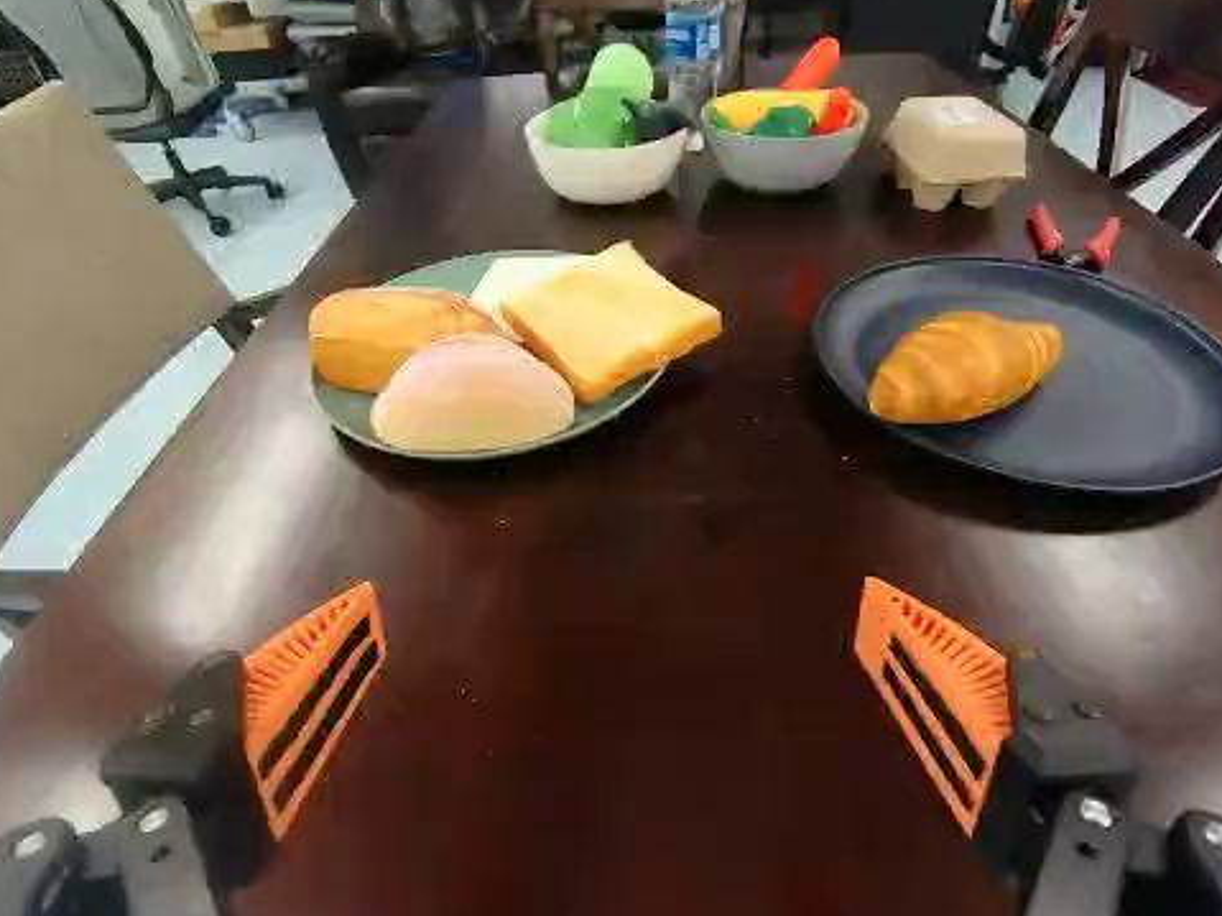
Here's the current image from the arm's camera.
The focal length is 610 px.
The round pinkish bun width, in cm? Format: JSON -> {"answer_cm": 6}
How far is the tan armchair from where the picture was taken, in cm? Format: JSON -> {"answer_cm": 52}
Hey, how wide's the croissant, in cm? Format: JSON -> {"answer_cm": 7}
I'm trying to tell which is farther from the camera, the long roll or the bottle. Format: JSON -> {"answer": "bottle"}
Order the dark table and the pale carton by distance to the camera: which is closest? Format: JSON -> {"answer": "dark table"}
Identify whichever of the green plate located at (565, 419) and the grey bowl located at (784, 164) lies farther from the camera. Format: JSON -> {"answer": "grey bowl"}
